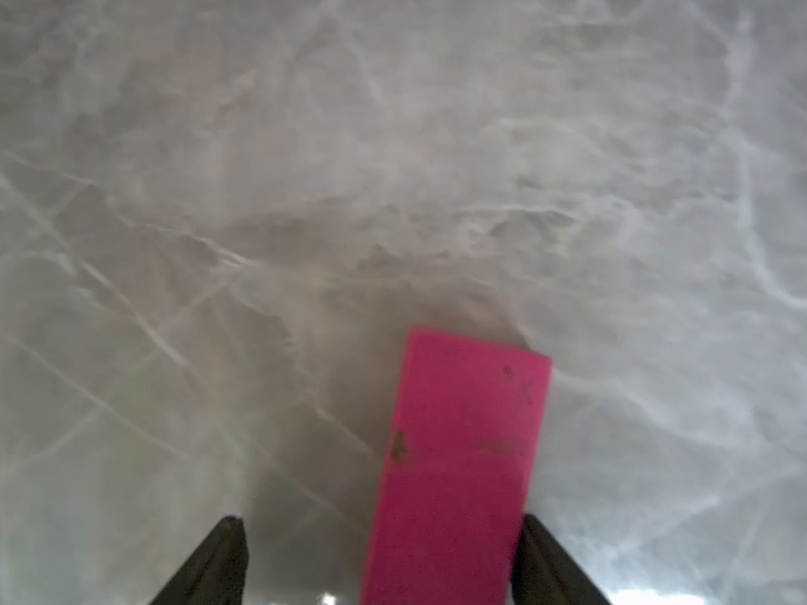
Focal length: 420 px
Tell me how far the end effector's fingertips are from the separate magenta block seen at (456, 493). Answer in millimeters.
25 millimeters
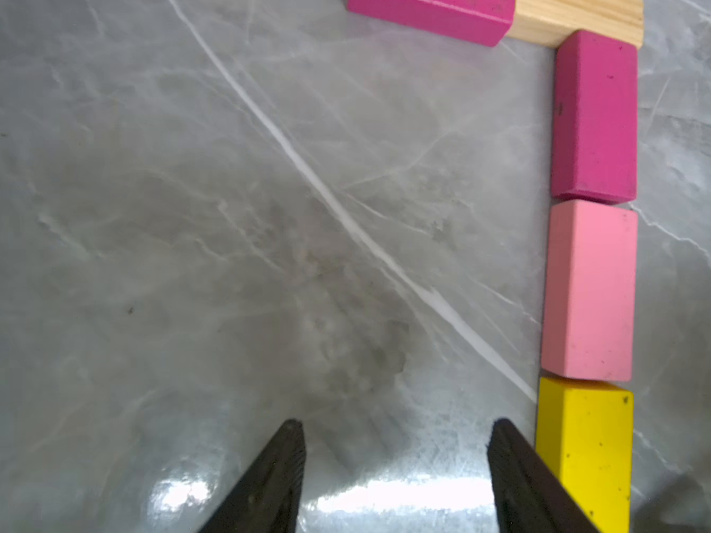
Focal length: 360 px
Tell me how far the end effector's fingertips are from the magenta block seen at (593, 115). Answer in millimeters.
129 millimeters
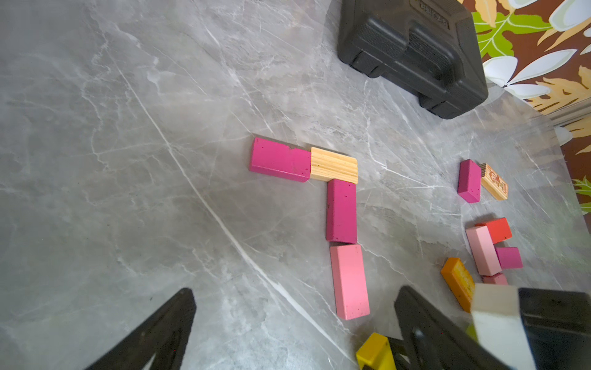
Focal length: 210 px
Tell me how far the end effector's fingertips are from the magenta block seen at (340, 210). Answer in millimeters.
130 millimeters
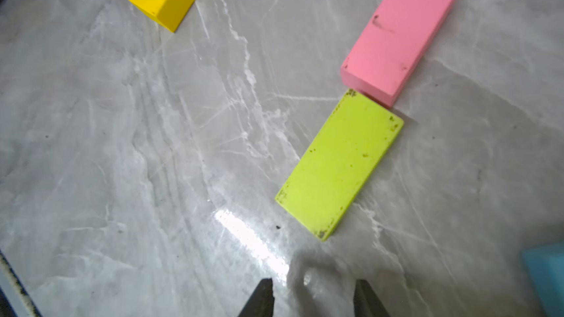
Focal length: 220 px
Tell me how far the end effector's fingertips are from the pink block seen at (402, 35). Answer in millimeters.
113 millimeters
